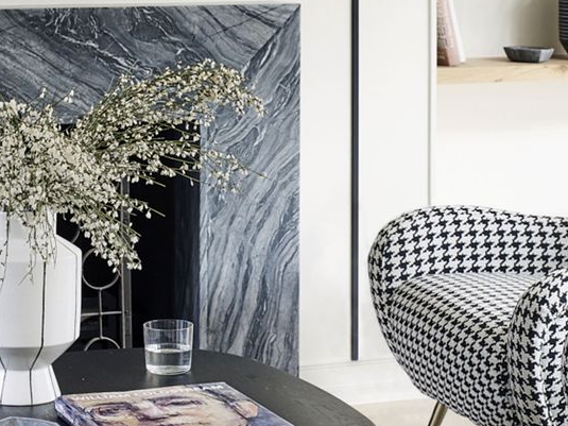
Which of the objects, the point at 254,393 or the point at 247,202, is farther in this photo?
the point at 247,202

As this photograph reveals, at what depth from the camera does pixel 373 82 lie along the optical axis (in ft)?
12.7

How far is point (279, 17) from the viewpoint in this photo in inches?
145

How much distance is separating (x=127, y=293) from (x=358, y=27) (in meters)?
0.84

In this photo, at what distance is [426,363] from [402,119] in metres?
1.03

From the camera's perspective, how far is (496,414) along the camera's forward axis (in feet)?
9.09

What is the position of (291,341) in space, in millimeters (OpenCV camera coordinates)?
(18, 305, 3810)

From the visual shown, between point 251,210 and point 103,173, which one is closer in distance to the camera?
point 103,173

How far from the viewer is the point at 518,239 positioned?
3304 millimetres

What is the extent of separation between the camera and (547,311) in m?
2.57

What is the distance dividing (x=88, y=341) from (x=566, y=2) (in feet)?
4.98

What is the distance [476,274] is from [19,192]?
3.88ft

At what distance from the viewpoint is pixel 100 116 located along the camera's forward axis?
7.90 feet

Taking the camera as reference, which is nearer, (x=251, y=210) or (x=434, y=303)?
(x=434, y=303)

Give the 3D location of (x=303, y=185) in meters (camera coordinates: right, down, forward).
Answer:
(0.05, -0.07, 3.86)

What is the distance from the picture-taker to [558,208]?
14.5ft

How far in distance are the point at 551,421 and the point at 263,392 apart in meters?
0.51

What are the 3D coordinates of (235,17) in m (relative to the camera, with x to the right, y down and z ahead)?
(-0.11, -0.45, 3.66)

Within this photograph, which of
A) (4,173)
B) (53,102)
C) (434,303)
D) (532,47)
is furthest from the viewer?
(532,47)

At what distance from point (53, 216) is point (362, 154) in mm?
1604

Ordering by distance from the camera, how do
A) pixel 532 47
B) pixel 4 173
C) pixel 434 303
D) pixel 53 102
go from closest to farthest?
pixel 4 173, pixel 434 303, pixel 53 102, pixel 532 47

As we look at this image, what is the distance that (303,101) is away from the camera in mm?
3835

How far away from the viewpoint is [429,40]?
3.91 meters
